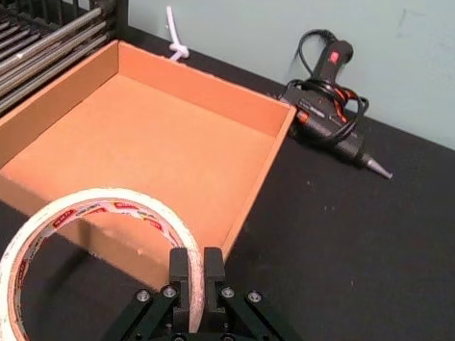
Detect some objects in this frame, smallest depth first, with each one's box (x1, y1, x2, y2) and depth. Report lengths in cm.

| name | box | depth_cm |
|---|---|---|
| black electric screwdriver | [283, 30, 392, 179] | 35.2 |
| white plastic hook | [166, 6, 190, 62] | 45.4 |

